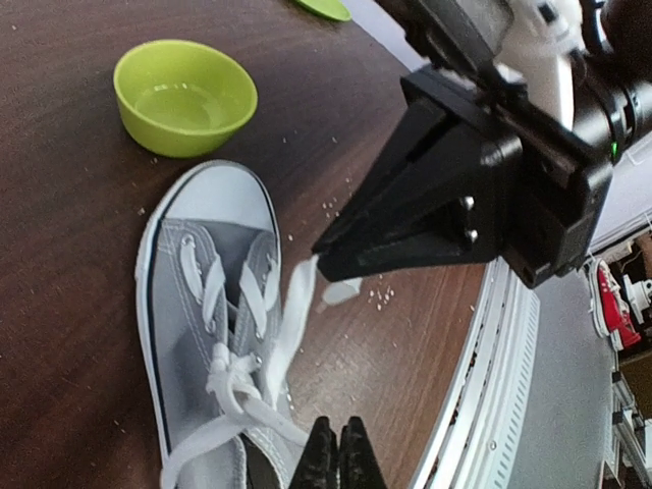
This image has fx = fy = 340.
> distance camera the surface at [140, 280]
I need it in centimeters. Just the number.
17.3
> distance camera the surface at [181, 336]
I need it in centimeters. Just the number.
16.1
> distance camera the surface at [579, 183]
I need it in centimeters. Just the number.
8.7
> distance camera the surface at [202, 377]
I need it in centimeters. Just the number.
15.5
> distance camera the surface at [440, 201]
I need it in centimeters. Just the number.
11.1
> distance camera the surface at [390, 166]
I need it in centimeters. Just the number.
12.3
